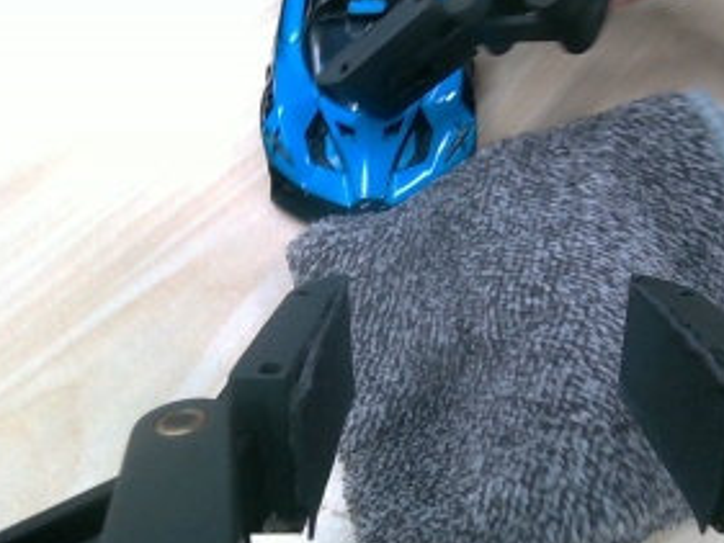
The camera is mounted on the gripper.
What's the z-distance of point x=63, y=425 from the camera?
6.4 in
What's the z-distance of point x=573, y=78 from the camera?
7.9 in
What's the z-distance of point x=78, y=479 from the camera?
6.1 in
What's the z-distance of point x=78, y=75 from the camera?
8.6 in
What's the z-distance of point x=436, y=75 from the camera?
6.1 in
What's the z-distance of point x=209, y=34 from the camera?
8.8 in
